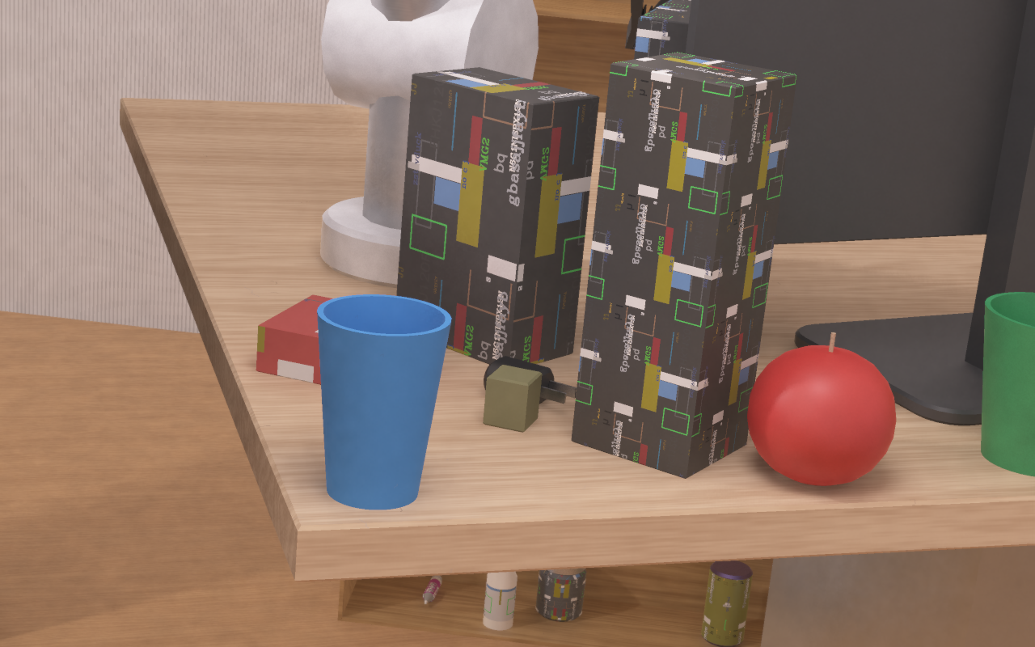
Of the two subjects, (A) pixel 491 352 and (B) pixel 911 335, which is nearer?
(A) pixel 491 352

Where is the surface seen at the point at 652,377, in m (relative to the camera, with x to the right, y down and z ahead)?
(0.072, 0.029, 0.941)

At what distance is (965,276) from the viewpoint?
139.8cm

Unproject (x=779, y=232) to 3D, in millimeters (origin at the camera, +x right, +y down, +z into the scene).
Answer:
(156, -54, 1055)

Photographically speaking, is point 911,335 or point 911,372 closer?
point 911,372

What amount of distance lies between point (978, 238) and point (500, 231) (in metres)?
0.612

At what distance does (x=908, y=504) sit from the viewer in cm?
94.2

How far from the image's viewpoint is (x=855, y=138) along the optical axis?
41.65 inches

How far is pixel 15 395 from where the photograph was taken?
11.485ft

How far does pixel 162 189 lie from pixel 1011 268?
0.682 m

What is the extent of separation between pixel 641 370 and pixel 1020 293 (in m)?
0.242

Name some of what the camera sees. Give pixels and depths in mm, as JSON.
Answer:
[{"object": "cup", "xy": [378, 395], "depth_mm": 844}, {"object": "box", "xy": [497, 209], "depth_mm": 1065}]

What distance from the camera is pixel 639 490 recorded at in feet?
3.029

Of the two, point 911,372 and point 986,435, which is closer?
point 986,435

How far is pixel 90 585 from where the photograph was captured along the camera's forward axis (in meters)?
2.764

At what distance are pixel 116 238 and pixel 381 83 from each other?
110.70 inches

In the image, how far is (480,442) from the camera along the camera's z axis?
3.174ft

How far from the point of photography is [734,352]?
954mm
